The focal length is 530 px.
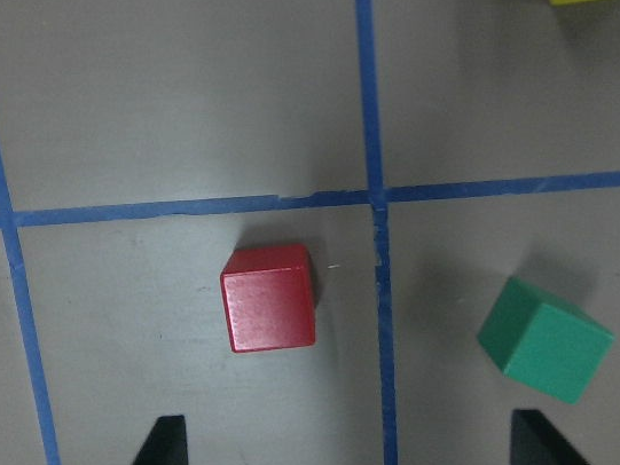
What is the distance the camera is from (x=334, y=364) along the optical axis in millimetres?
319

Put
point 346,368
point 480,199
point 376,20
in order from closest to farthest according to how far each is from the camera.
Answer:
point 376,20 → point 480,199 → point 346,368

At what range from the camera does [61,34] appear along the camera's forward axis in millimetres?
274

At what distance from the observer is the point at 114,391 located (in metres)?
0.32

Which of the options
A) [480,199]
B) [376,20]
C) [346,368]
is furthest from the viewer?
[346,368]

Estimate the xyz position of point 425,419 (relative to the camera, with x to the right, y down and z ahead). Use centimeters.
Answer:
(7.1, 11.5, 32.8)

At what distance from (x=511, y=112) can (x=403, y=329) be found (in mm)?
135

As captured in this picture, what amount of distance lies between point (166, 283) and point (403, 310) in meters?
0.14

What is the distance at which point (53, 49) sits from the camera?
0.28 m

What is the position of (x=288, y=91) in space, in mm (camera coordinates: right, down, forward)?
(-12, -75, 281)

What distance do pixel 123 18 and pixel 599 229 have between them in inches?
11.15

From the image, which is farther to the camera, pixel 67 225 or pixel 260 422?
pixel 260 422

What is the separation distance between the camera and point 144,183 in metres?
0.29

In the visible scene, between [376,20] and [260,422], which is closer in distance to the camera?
[376,20]

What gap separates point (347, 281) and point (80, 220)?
15.5 cm

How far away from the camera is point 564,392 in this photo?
282 millimetres

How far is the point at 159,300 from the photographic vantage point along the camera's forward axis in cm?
30.8

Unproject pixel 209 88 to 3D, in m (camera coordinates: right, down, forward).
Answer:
(-0.054, -0.076, 0.281)

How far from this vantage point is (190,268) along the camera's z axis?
30.4cm

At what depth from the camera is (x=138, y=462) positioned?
12.0cm

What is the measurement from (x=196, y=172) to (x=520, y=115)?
7.02 inches

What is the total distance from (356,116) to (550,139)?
4.17 inches

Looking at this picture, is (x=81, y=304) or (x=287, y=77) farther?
(x=81, y=304)
